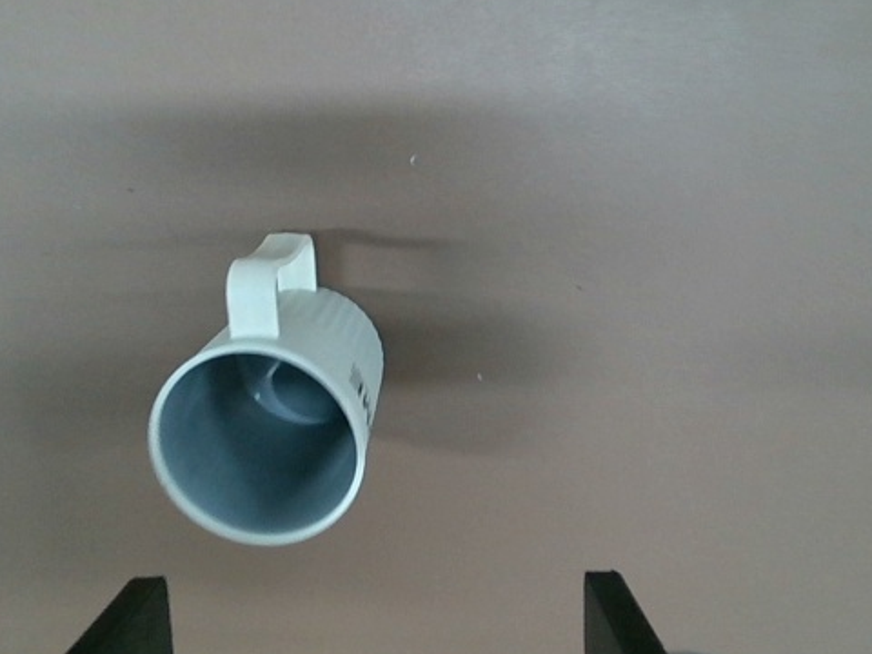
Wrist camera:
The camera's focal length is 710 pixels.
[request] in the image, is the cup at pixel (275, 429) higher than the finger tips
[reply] Yes
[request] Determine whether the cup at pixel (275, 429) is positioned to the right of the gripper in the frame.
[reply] No
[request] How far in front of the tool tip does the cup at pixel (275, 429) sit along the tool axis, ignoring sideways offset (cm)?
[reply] 18.6 cm
